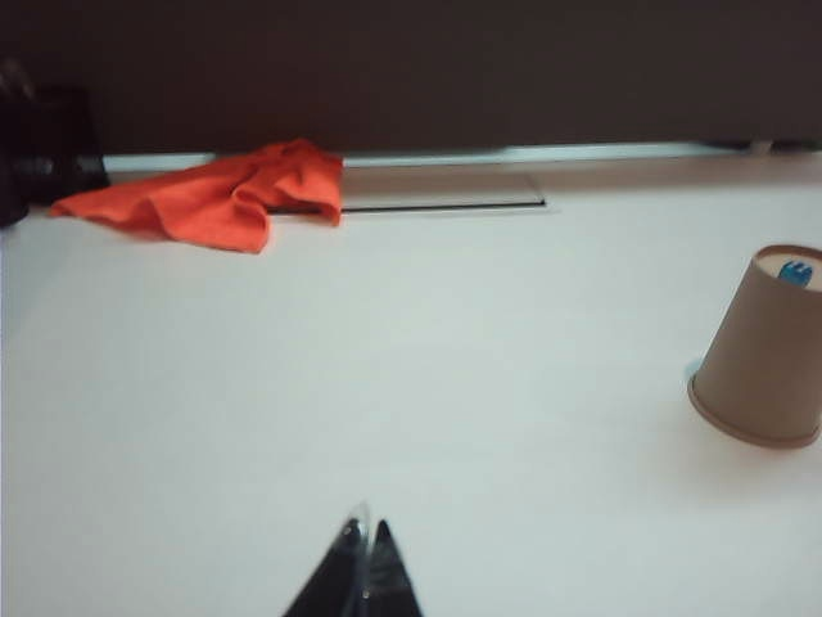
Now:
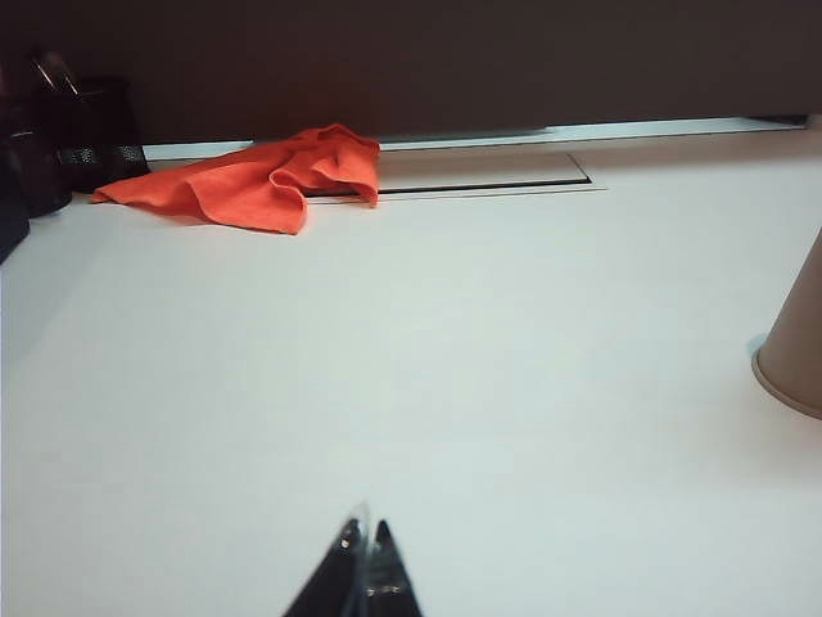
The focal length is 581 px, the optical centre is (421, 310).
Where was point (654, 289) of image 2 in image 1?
[602, 314]
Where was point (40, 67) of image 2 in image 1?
[1, 74]
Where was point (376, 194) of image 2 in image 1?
[339, 213]
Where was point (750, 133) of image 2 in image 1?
[695, 158]
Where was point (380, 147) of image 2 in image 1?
[344, 164]
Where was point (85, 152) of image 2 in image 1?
[43, 163]
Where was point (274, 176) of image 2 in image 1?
[236, 193]
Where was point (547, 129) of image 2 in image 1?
[507, 149]
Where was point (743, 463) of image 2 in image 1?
[676, 484]
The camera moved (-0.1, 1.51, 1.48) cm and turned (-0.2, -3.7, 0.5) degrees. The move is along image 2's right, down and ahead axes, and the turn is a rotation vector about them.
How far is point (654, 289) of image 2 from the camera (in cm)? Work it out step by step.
Match in image 1: (602, 314)
Lens distortion: small
Corrected for the turn = (602, 314) rotated by (0.2, 3.7, -0.5) degrees = (644, 310)
Shift in y = 310 - 289 = 21 px
Pixels from centre = 310 - 310 = 0 px
Depth = (focal length * move down - pixels from centre * move ahead) / shift = (581 * 1.51 - 0 * 1.48) / 21 = (877.31 - 0) / 21 = 877.31 / 21 = 41.8 cm
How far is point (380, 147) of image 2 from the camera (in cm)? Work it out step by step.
Match in image 1: (344, 164)
Lens distortion: small
Corrected for the turn = (344, 164) rotated by (0.2, 3.7, -0.5) degrees = (381, 163)
Shift in y = 163 - 147 = 16 px
Pixels from centre = 163 - 310 = -147 px
Depth = (focal length * move down - pixels from centre * move ahead) / shift = (581 * 1.51 - (-147) * 1.48) / 16 = (877.31 - (-217.56)) / 16 = 1094.87 / 16 = 68.4 cm
